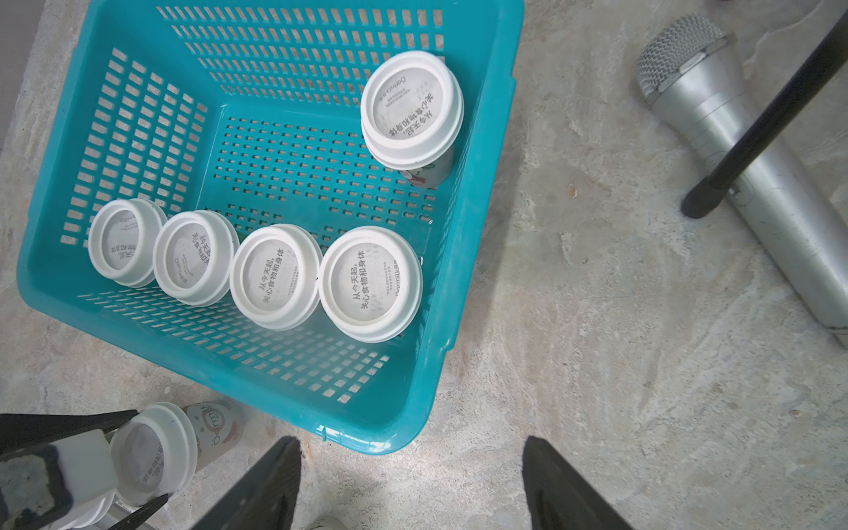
Operator: In the picture, if the silver microphone slid a little to the left, would the sideways gap between the silver microphone and the yogurt cup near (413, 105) widen? Answer in JSON.
Robot: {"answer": "no"}
Operator: Suppose a half-photo thumbnail must include the silver microphone. Which half, right or left, should it show? Answer in JSON.
Robot: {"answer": "right"}
